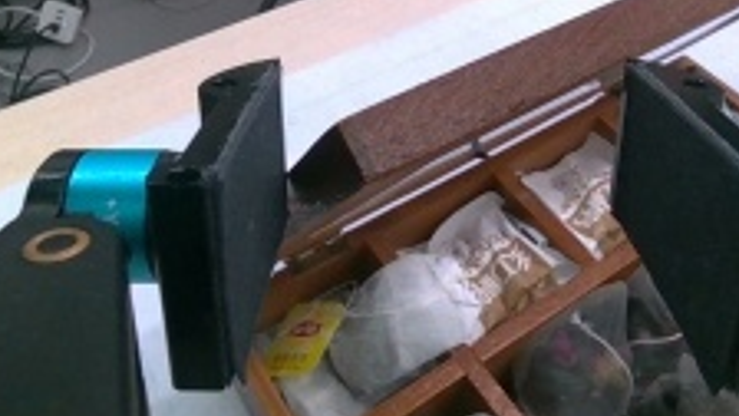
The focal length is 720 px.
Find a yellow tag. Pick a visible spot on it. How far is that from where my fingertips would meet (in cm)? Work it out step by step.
Where the fingertips would meet: at (450, 156), depth ≈ 11.4 cm
Yellow tag: at (315, 318), depth ≈ 25.9 cm
Forward = object depth - fingertip depth = 25.9 - 11.4 = 14.5 cm
Right of the fingertips ≈ -3.7 cm
Down from the fingertips ≈ 6.8 cm
Straight-line distance = sqrt(forward^2 + right^2 + down^2) = sqrt(14.5^2 + (-3.7)^2 + 6.8^2) = 16.4 cm
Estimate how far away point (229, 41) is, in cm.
45.1
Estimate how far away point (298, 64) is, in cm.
43.7
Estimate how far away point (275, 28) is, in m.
0.465
